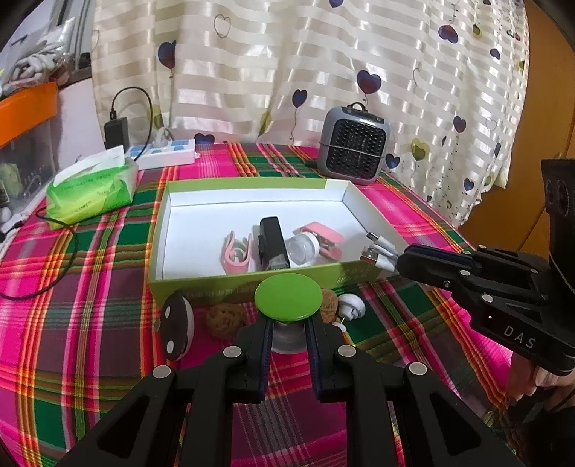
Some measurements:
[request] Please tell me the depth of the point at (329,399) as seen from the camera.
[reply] About 6 centimetres.
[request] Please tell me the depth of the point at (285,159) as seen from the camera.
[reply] About 45 centimetres.
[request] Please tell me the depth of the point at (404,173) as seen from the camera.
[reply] About 66 centimetres.
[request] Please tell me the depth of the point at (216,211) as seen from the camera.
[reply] About 26 centimetres.
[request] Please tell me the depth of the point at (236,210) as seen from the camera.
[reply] About 27 centimetres.
